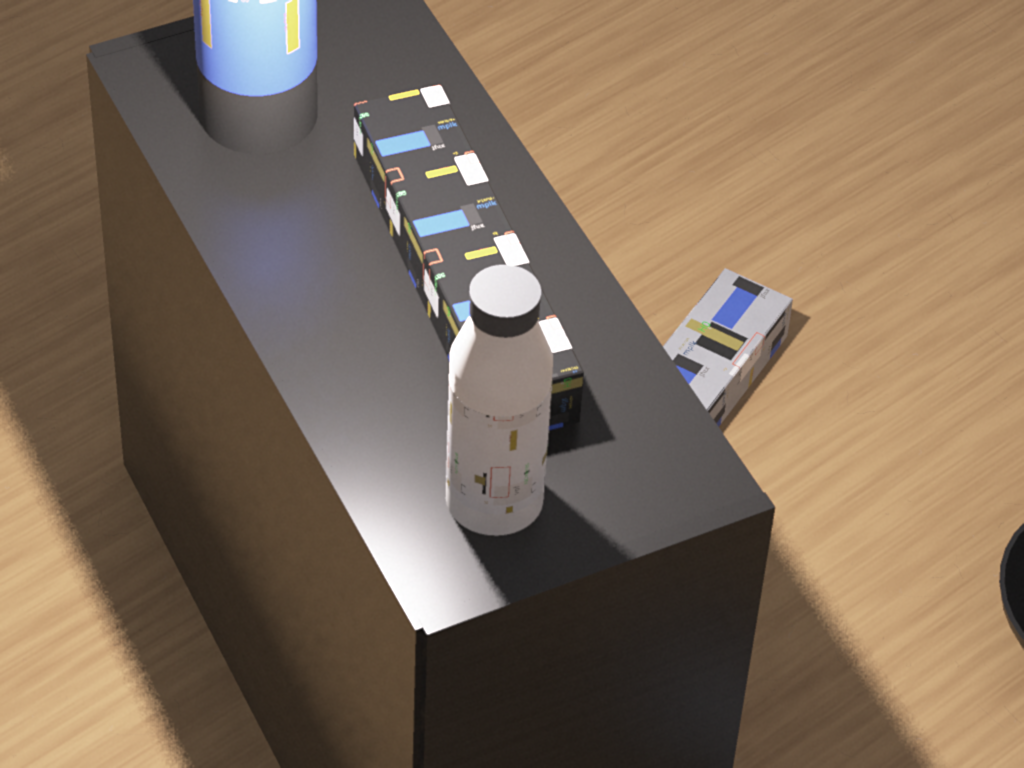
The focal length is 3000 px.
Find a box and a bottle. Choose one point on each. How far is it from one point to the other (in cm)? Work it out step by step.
Box: pixel (448, 221), depth ≈ 142.6 cm
Bottle: pixel (499, 405), depth ≈ 128.0 cm
Offset in the image plane ≈ 9.0 cm
Depth offset = 142.6 − 128.0 = 14.6 cm
Straight-line distance = √(offset in the image plane² + depth offset²) = √(9.0² + 14.6²) = 17.2 cm
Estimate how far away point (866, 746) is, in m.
1.68
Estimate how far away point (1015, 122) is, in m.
2.02
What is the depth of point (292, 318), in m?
1.43
